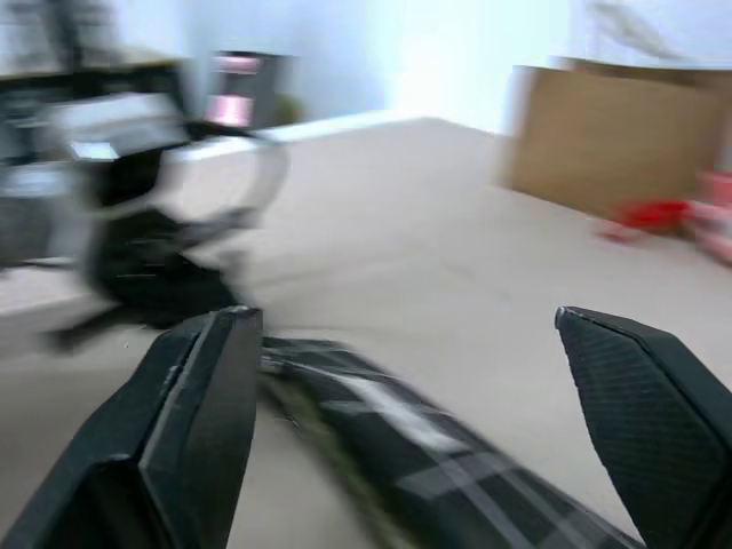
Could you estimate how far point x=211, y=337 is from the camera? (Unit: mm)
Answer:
~74 mm
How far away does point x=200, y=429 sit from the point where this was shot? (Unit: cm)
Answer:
~6.2 cm
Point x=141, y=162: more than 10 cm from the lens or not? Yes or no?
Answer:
yes
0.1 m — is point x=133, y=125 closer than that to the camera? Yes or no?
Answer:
no
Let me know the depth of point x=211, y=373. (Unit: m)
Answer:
~0.067 m
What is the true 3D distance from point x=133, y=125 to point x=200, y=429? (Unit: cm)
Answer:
~18.5 cm
